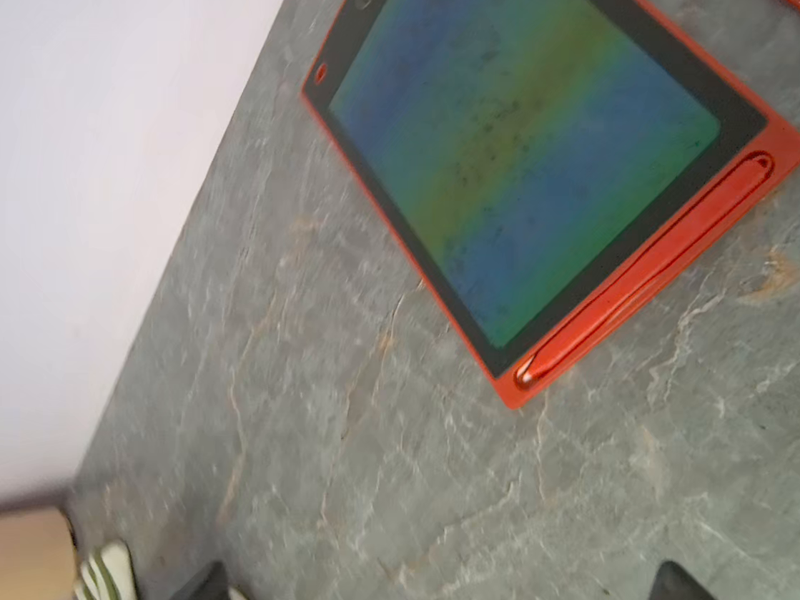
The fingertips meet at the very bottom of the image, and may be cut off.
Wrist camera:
Distance from the claw tips to the writing tablet near (557, 149) is estimated at 17.3 centimeters.
